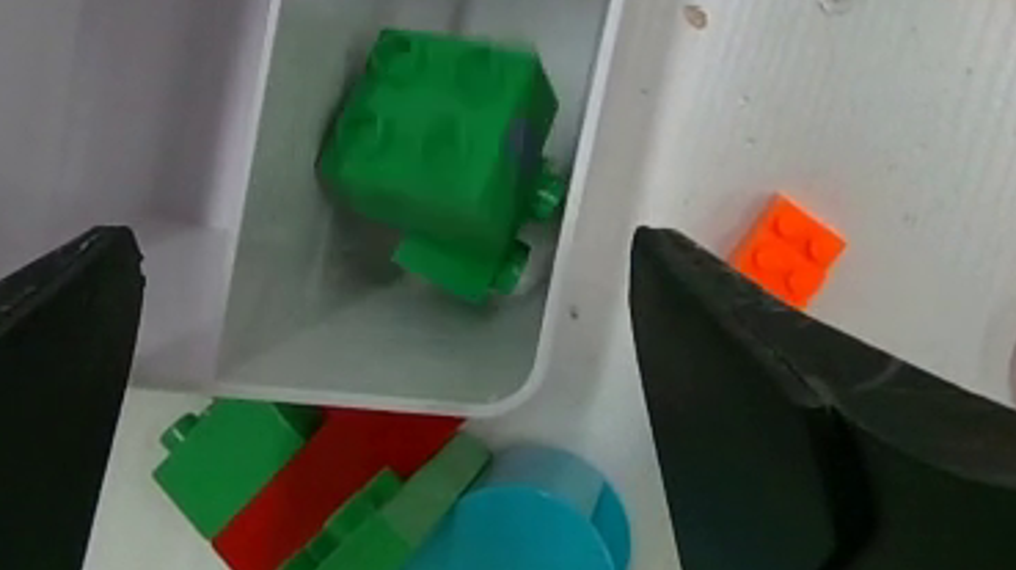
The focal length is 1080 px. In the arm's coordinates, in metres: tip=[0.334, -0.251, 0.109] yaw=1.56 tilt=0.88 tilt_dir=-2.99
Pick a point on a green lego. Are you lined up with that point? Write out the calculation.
Green lego: pixel (224, 450)
Spot straight below the gripper: (427, 220)
Error right in the image ≈ -0.047 m
Error up in the image ≈ -0.051 m
Image right, in the arm's axes = (cos(yaw), sin(yaw)) = (cos(1.56), sin(1.56)) = (0.011, 1.000)
Image up, in the arm's axes = (-sin(yaw), cos(yaw)) = (-1.000, 0.011)
Move = error right × image right + error up × image up = -0.047 × (0.011, 1.000) + (-0.051) × (-1.000, 0.011) = (0.050, -0.048) m
Goal = tip + move = (0.334, -0.251) + (0.050, -0.048) = (0.384, -0.299) m
Distance to move = √(0.050² + (-0.048)²) = 0.069 m
Lined up (within 0.02 m)? 0.069 ≥ 0.02, so no
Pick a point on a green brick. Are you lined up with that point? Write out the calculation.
Green brick: pixel (370, 538)
Spot straight below the gripper: (427, 220)
Error right in the image ≈ -0.008 m
Error up in the image ≈ -0.053 m
Image right, in the arm's axes = (cos(yaw), sin(yaw)) = (cos(1.56), sin(1.56)) = (0.011, 1.000)
Image up, in the arm's axes = (-sin(yaw), cos(yaw)) = (-1.000, 0.011)
Move = error right × image right + error up × image up = -0.008 × (0.011, 1.000) + (-0.053) × (-1.000, 0.011) = (0.053, -0.009) m
Goal = tip + move = (0.334, -0.251) + (0.053, -0.009) = (0.387, -0.260) m
Distance to move = √(0.053² + (-0.009)²) = 0.054 m
Lined up (within 0.02 m)? 0.054 ≥ 0.02, so no
